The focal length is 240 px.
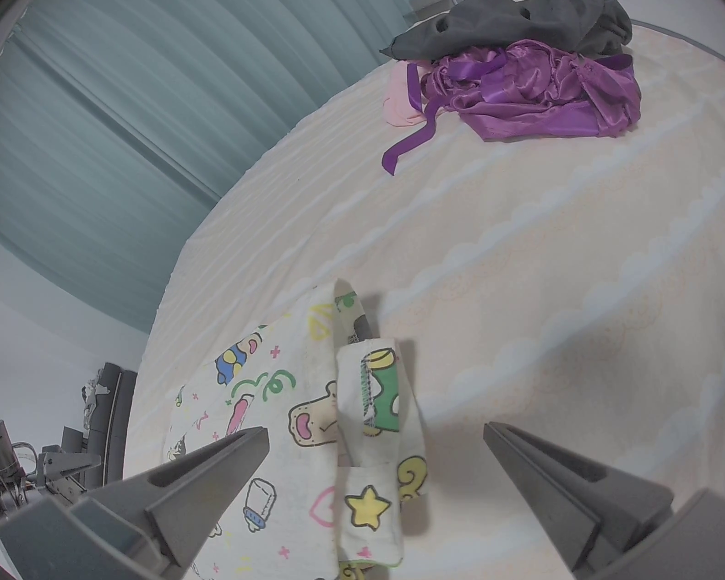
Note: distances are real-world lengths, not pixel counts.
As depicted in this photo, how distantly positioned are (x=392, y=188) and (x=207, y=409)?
26.7 centimetres

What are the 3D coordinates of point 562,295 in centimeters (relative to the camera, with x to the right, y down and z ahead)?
(10.9, 0.1, 10.5)

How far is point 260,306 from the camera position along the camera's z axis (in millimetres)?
271

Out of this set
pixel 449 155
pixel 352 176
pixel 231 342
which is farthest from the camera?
pixel 352 176

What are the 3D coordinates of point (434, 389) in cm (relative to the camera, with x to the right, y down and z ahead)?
(4.0, 5.5, 12.1)

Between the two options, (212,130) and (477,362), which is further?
(212,130)

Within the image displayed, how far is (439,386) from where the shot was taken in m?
0.120

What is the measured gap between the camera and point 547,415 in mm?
82

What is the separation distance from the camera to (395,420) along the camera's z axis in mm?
110

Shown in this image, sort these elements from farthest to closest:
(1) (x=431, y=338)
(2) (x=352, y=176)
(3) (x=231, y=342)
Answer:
(2) (x=352, y=176)
(3) (x=231, y=342)
(1) (x=431, y=338)

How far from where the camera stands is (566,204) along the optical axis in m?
0.126

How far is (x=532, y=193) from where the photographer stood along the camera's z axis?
0.476 ft

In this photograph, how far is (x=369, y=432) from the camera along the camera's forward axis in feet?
0.348

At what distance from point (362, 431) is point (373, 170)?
283 mm

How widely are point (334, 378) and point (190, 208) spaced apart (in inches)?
66.85

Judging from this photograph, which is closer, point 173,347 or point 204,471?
point 204,471

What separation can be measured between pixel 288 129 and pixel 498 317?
1497 millimetres

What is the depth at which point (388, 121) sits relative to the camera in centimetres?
34.7

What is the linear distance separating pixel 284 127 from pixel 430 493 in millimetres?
1558

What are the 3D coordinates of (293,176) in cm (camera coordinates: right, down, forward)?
(-14.6, -24.2, 47.6)

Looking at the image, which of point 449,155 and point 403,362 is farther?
point 449,155

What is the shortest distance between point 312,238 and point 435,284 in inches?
6.79

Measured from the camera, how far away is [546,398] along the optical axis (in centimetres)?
8.7
